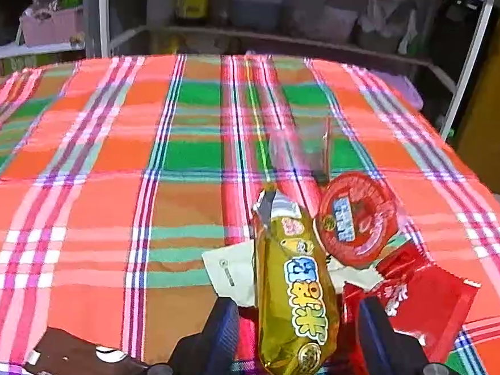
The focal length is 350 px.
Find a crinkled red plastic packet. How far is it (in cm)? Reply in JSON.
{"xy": [424, 307], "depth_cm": 17.4}
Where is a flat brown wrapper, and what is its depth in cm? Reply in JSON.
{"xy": [84, 361], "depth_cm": 11.6}
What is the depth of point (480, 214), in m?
0.244
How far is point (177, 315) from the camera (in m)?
0.150
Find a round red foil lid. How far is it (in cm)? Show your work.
Pixel: (356, 219)
Endpoints: (322, 195), (387, 243)
Size in the image = sqrt((387 - 322)**2 + (243 - 195)**2) = 81 px
Physical size ~ 4.2 cm
Distance = focal length * physical size / size in the image = 350 * 4.2 / 81 = 18.1 cm
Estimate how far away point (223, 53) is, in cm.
111.6
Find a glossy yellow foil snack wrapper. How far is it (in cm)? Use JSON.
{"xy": [297, 301], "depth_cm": 12.8}
